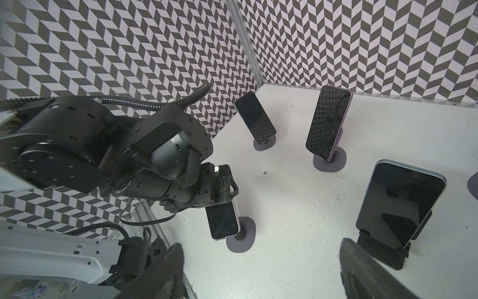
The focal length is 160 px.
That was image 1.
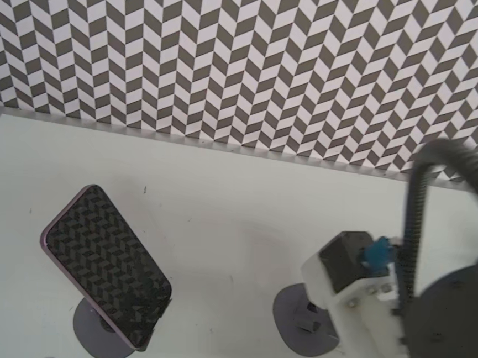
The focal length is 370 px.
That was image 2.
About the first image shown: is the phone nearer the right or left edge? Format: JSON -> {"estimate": "right"}
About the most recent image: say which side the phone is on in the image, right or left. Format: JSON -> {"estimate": "left"}
